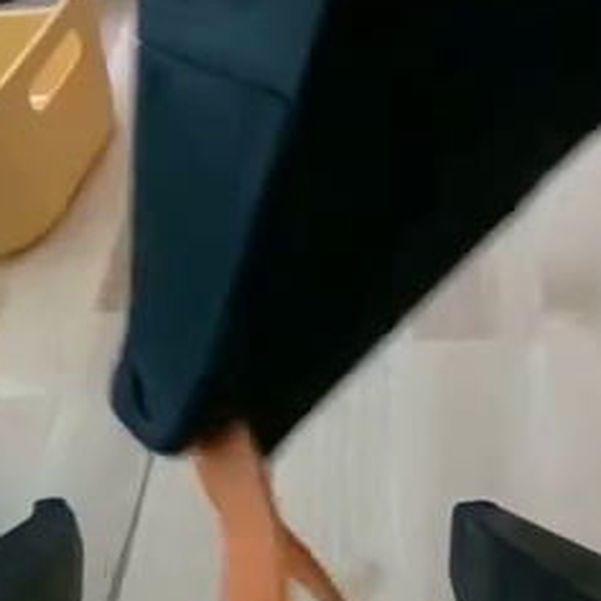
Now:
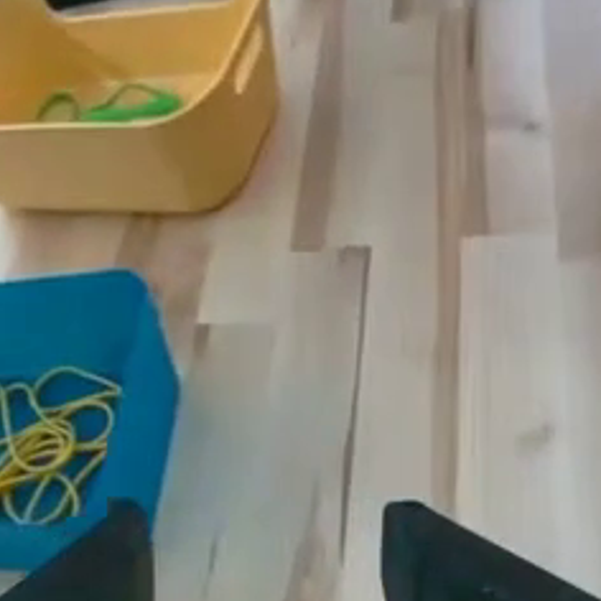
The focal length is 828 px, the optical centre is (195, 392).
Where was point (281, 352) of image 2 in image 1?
[59, 440]
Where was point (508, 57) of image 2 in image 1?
hidden
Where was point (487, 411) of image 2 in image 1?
[301, 538]
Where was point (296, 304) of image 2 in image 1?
[89, 377]
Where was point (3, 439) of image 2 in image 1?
out of view
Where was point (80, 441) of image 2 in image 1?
out of view
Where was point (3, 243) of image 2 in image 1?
out of view
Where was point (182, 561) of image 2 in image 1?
out of view
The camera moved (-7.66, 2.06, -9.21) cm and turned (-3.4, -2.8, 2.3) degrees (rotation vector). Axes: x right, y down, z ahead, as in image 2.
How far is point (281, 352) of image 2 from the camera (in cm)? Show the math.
In image 1: (59, 440)
Lens distortion: small
Corrected for the turn = (59, 440) rotated by (3.4, 2.8, -2.3) degrees = (102, 395)
Disparity in x = 102 - 281 = -179 px
Pixels from centre = 102 - 195 = -93 px
Depth = (focal length × move right - pixels from centre × move ahead) / disparity = (828 × (-7.66) - (-93) × (-9.21)) / (-179) = (-6342.48 - 856.53) / (-179) = -7199.01 / (-179) = 40.2 cm
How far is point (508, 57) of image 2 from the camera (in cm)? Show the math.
In image 1: hidden, so can't triangulate
Estimated depth ≈ 46.1 cm
